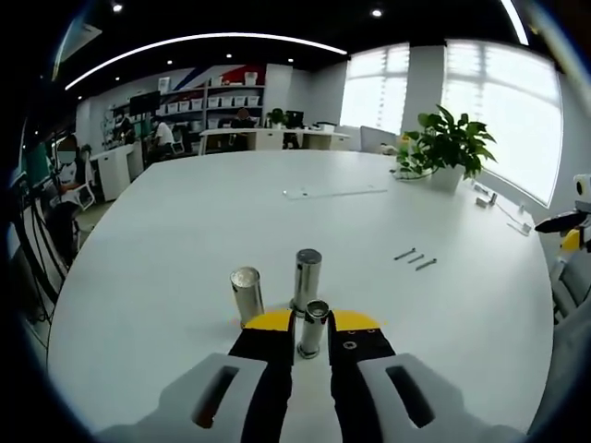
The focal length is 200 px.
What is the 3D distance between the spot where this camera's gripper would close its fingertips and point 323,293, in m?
0.081

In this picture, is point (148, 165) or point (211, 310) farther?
point (148, 165)

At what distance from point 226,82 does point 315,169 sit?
505.0 cm

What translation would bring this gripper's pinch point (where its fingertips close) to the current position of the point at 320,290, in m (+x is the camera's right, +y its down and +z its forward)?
(0.009, 0.010, 0.083)

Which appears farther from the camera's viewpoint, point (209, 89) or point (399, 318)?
point (209, 89)

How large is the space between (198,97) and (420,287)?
17.952 ft

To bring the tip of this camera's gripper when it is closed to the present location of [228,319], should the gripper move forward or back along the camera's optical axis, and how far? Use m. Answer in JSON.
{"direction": "forward", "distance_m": 0.037}

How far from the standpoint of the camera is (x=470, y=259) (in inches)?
10.35

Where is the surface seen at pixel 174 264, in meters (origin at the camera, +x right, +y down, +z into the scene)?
(-0.165, 0.048, 0.198)

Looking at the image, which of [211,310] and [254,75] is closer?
[211,310]

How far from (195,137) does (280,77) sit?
9.101 ft

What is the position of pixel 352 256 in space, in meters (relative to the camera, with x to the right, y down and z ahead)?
(0.058, 0.041, 0.254)

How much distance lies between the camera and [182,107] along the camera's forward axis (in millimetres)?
3433

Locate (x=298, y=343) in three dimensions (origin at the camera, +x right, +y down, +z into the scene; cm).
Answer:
(-0.8, 9.6, 13.8)

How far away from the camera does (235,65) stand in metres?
3.629

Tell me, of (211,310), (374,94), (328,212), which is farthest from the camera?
(374,94)

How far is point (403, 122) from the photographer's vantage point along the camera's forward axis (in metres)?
2.451

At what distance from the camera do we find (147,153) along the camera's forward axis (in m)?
2.616

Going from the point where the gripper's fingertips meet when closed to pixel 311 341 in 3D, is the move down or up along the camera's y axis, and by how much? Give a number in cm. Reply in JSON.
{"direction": "down", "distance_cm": 2.3}

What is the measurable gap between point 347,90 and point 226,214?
4.509m

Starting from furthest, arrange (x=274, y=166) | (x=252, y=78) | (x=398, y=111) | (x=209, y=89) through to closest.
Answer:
1. (x=252, y=78)
2. (x=209, y=89)
3. (x=398, y=111)
4. (x=274, y=166)

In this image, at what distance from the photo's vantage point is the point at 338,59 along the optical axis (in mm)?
3488

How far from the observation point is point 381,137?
157.5 centimetres

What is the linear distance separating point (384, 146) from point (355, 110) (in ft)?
8.694

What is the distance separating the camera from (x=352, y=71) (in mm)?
3288

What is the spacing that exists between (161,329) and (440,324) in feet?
0.923

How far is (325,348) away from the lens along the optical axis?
140mm
